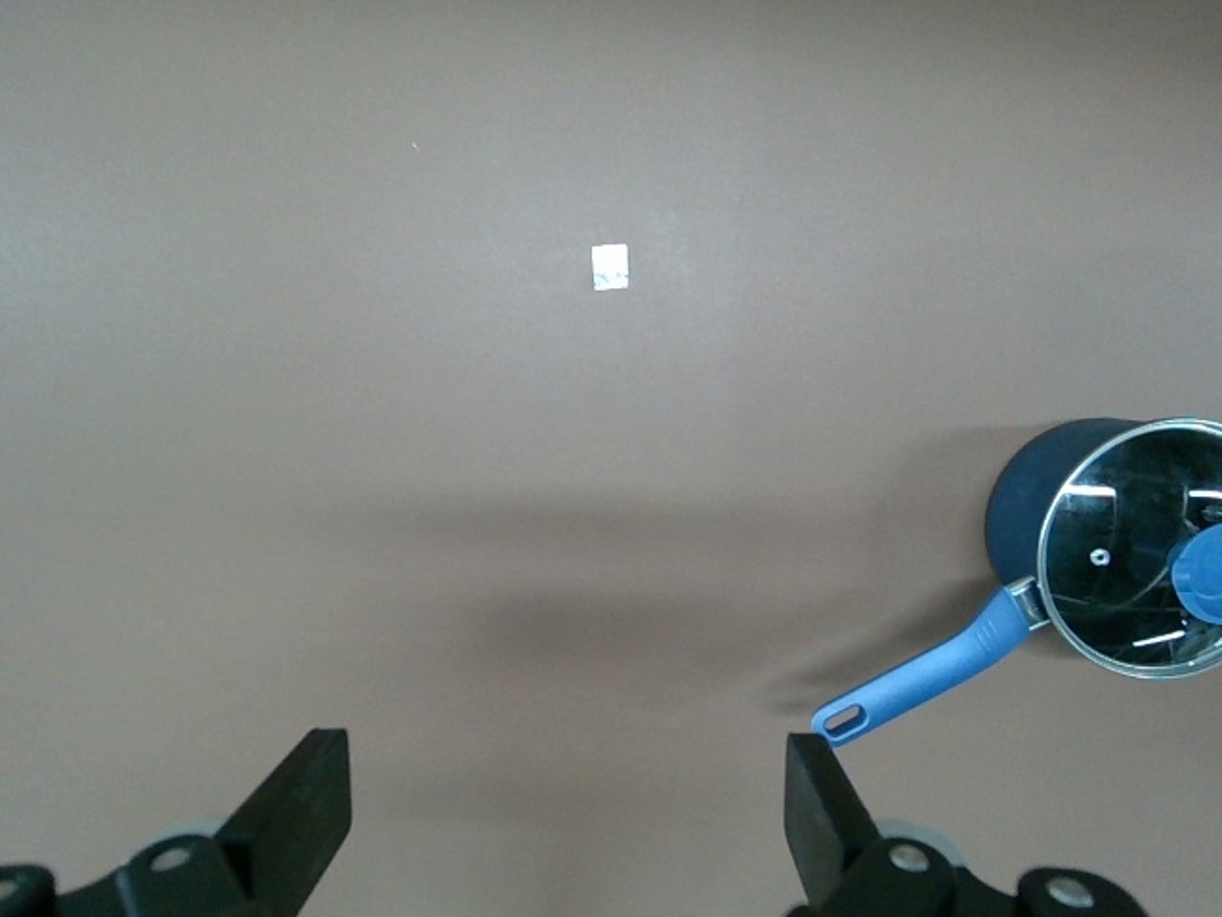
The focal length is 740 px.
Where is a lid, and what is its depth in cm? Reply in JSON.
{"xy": [1127, 524], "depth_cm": 47.7}
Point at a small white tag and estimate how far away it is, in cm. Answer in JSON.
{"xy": [608, 258], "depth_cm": 52.7}
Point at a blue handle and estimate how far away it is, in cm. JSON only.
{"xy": [1003, 625], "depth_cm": 47.7}
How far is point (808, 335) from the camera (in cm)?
53.5
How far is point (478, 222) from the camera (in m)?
0.523
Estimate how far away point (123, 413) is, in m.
0.542
